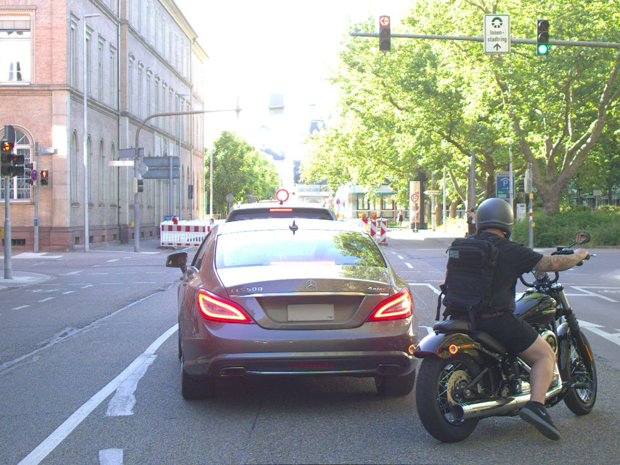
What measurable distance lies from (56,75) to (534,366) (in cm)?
4157

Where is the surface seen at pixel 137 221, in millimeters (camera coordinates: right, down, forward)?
(-7888, -492, 60880)

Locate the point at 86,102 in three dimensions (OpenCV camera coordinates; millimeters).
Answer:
(-8382, -4847, 49813)

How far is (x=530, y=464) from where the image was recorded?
26.5 ft

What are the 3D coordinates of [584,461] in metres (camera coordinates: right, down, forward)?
(1.69, 1.40, 8.18)

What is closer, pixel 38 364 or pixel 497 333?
pixel 497 333

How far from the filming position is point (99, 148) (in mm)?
48895

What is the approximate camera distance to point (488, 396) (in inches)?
342

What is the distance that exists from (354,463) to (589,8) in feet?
143

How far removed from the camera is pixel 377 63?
7401cm

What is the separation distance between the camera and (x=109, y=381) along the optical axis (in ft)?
39.4

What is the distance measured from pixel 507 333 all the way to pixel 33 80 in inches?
1884

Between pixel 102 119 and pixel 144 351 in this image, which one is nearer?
pixel 144 351

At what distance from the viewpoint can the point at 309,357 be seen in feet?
31.4

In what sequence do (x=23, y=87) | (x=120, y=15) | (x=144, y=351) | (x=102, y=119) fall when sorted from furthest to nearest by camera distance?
(x=120, y=15) > (x=102, y=119) > (x=23, y=87) > (x=144, y=351)

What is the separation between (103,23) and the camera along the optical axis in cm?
5372

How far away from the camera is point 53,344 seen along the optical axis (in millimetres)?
15624

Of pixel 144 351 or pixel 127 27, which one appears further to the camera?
pixel 127 27

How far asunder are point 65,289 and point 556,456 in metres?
19.5

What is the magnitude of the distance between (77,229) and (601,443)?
40975mm

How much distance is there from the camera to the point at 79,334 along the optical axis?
1687 centimetres

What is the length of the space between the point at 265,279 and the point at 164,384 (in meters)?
2.30

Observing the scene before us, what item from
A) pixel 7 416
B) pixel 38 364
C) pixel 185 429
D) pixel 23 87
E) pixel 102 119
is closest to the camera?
pixel 185 429
